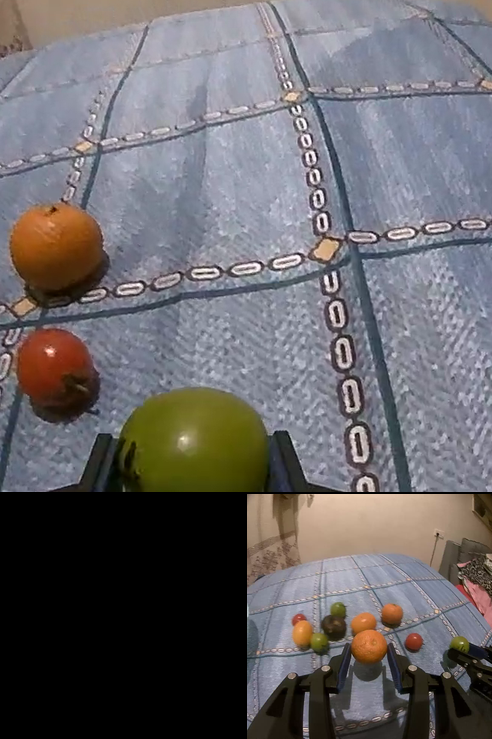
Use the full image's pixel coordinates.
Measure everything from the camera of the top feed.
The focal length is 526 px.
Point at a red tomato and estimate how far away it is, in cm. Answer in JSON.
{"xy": [54, 366], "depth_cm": 16.5}
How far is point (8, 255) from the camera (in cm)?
24.5
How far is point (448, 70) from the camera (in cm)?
27.7
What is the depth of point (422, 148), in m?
0.23
